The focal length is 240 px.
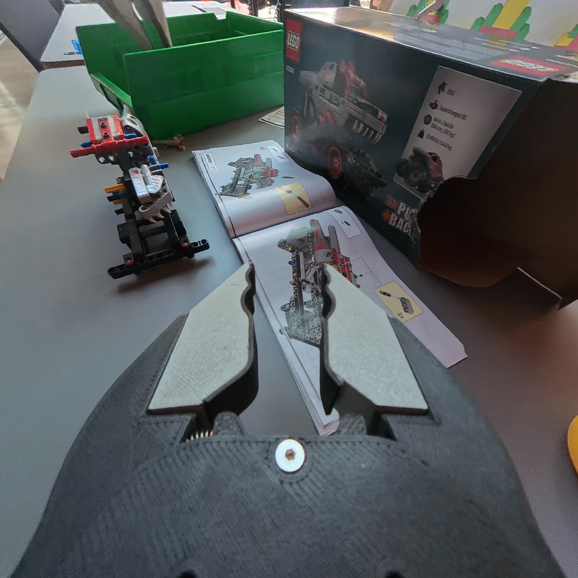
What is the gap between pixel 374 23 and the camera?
0.209 m

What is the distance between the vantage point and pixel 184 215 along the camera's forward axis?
27.7cm

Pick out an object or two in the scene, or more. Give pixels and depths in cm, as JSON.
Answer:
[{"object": "box", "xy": [406, 125], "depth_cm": 18.6}, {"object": "green bin", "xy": [203, 78], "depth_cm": 35.2}, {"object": "grey table", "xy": [47, 281], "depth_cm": 22.0}, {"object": "open booklet", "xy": [374, 274], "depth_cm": 22.8}]

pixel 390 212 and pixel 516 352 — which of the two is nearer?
pixel 516 352

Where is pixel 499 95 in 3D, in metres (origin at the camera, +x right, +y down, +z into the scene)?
(0.117, -0.108, 0.135)

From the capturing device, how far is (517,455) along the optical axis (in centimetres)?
14.8

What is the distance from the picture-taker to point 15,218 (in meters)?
0.270

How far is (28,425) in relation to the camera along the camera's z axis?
0.154 m

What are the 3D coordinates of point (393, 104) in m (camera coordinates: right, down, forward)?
(0.082, -0.144, 0.189)

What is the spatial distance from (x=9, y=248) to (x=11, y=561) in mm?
257

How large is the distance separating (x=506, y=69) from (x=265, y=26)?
0.489 m

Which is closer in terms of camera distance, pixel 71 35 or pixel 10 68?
pixel 71 35

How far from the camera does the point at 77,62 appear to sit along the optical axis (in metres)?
0.603

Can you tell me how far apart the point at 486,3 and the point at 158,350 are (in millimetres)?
407

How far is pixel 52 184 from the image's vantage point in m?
0.308

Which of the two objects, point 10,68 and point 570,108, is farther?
point 10,68

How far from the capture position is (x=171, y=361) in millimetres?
75

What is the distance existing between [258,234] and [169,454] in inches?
8.26
